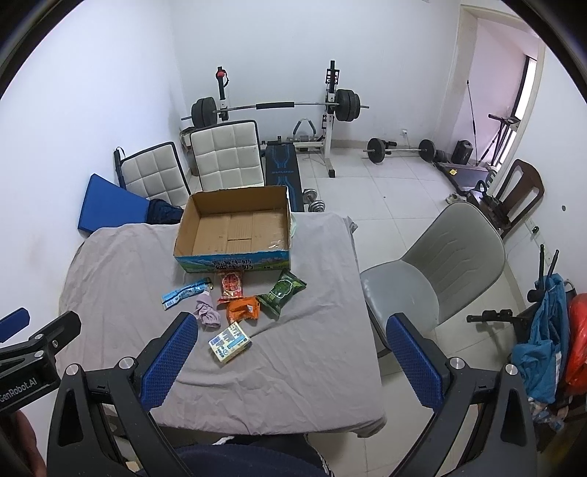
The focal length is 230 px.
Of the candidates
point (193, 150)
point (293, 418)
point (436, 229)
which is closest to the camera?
point (293, 418)

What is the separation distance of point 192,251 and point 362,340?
591mm

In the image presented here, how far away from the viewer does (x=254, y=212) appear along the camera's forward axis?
79.4 centimetres

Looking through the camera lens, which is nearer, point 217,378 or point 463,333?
point 217,378

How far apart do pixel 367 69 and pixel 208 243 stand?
2.20 m

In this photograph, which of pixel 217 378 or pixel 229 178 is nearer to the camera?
pixel 217 378

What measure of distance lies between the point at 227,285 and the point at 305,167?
1842mm

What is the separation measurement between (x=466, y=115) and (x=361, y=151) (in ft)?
5.24

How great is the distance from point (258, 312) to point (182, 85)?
2.28 m

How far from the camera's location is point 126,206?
97.7cm

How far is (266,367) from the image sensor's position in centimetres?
50.3

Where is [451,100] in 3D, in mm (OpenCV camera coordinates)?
(1863, -1739, 1750)

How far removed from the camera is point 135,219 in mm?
1037

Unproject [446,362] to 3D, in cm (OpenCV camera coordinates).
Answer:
(6.3, 4.8, 6.9)

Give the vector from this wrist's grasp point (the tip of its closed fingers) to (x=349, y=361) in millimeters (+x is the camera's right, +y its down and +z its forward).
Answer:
(141, 252, 384)

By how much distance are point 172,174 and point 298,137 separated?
153.6 centimetres

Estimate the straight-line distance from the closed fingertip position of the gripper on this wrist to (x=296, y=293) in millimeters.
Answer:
505

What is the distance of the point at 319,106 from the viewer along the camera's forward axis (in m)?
1.94

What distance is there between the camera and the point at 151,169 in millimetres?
1085

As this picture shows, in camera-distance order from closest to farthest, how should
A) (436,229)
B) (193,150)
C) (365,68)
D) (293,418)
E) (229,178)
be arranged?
(293,418) → (436,229) → (193,150) → (229,178) → (365,68)

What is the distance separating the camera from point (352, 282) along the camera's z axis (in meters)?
0.65

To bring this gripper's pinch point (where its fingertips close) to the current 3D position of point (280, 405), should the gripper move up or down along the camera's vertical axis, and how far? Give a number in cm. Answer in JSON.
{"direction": "down", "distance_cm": 34.5}

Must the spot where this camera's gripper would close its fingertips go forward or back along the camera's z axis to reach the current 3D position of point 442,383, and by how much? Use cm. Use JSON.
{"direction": "back", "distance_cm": 6.8}

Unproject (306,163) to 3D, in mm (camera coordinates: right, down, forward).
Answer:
(132, -882, 2245)

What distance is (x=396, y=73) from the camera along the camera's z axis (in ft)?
5.30

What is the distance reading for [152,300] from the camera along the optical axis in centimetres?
60.1

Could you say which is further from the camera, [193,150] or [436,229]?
[193,150]
